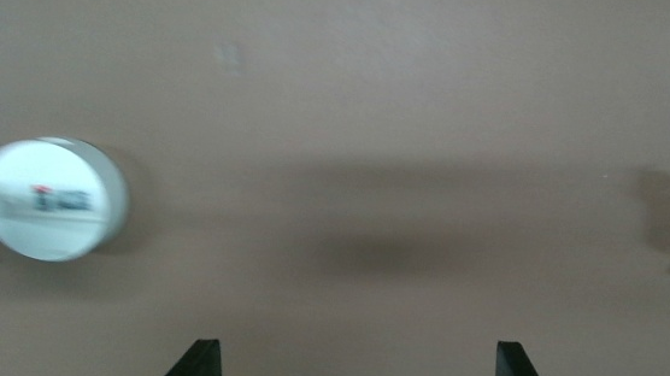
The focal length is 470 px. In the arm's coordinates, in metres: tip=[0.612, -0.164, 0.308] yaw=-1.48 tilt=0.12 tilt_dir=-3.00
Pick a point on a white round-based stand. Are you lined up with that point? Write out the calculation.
White round-based stand: pixel (63, 191)
Spot straight below the gripper: (377, 172)
Gap right in the picture ≈ -0.306 m
Gap up in the picture ≈ -0.005 m
Picture right, in the arm's axes = (cos(yaw), sin(yaw)) = (cos(-1.48), sin(-1.48)) = (0.091, -0.996)
Picture up, in the arm's axes = (-sin(yaw), cos(yaw)) = (0.996, 0.091)
Move = gap right × picture right + gap up × picture up = -0.306 × (0.091, -0.996) + (-0.005) × (0.996, 0.091) = (-0.033, 0.304) m
New position = tip + move = (0.612, -0.164) + (-0.033, 0.304) = (0.579, 0.140) m
Length of the move = √((-0.033)² + 0.304²) = 0.306 m
Lined up (within 0.02 m)? 0.306 ≥ 0.02, so no
